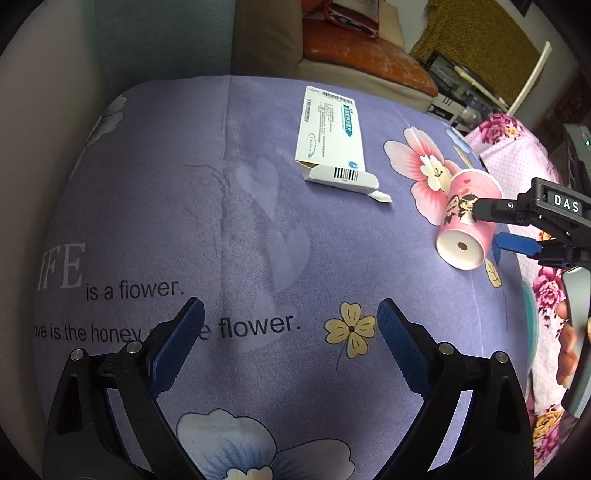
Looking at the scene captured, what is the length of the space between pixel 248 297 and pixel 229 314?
1.7 cm

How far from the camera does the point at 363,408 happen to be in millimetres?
125

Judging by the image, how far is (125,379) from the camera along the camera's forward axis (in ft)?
0.157

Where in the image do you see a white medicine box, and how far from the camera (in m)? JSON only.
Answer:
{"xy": [330, 140], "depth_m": 0.184}

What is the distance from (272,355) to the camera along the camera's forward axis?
13.2 centimetres

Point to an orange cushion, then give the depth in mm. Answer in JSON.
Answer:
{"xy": [361, 54], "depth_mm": 592}

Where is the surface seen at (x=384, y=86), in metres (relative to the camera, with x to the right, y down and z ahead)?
(0.375, -0.604, 0.682)

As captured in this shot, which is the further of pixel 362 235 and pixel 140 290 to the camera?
pixel 362 235

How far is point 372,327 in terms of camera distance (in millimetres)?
151

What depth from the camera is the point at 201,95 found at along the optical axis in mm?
211

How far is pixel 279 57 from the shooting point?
1.933ft

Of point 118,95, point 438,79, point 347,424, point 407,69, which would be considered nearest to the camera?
point 347,424

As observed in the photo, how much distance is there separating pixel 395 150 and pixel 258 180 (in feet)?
0.557

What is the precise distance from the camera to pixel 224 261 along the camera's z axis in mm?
151

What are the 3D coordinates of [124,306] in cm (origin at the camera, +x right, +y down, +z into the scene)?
(-11.6, 4.7, 12.5)

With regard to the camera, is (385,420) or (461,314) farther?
(461,314)

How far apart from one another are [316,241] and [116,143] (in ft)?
0.729

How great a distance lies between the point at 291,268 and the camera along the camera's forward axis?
15.7cm

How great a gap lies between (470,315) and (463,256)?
0.066m
